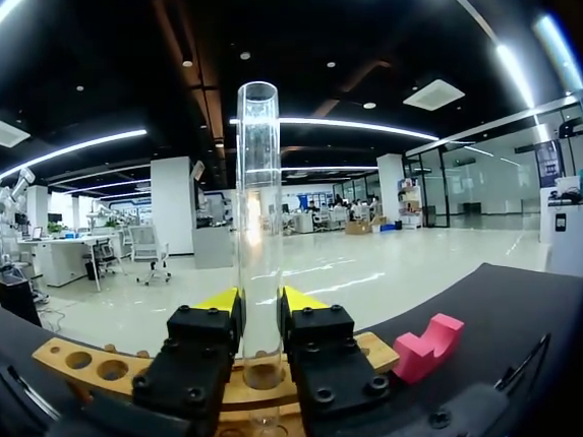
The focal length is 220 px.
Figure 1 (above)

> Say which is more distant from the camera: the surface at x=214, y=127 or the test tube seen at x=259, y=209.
The surface at x=214, y=127 is farther.
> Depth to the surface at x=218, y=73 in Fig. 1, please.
The camera is 2.34 metres from the surface at x=218, y=73 in Fig. 1.
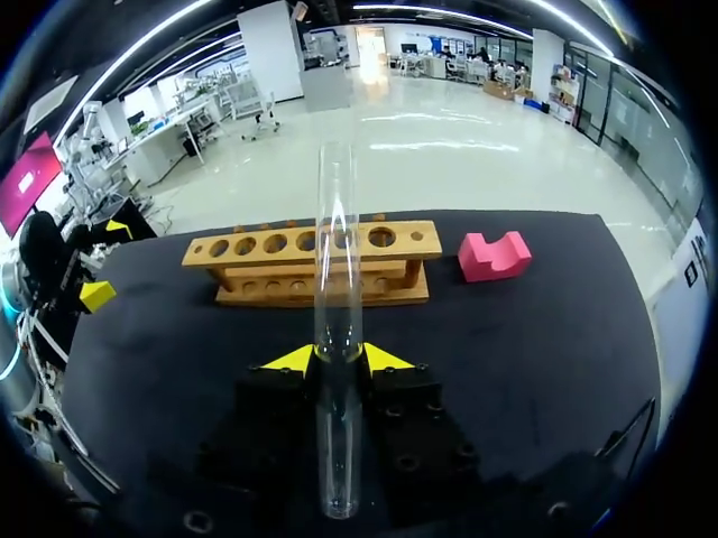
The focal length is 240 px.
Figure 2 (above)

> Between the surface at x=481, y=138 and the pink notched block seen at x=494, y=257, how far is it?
I'd say 2.94 metres.
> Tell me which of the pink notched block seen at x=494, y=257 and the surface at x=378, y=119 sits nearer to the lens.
The pink notched block seen at x=494, y=257 is closest.
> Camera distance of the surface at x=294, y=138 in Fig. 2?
The depth is 2.57 metres.
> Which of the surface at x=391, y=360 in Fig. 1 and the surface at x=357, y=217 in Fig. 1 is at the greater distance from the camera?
The surface at x=357, y=217 in Fig. 1 lies farther out.
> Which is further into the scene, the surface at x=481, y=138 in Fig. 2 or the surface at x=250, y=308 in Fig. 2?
The surface at x=481, y=138 in Fig. 2, it's more distant.
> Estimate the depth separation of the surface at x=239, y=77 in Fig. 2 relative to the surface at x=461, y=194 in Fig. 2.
Something like 1.70 metres.
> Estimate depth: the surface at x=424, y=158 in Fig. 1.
About 5.13 metres from the camera.
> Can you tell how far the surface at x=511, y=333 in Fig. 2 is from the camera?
0.20 metres or so.
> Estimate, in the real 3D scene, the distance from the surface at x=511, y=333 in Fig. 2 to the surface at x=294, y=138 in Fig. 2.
It's about 2.95 metres.
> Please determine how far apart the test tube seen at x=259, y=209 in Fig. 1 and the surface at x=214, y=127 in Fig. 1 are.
Straight line: 4.30 metres.
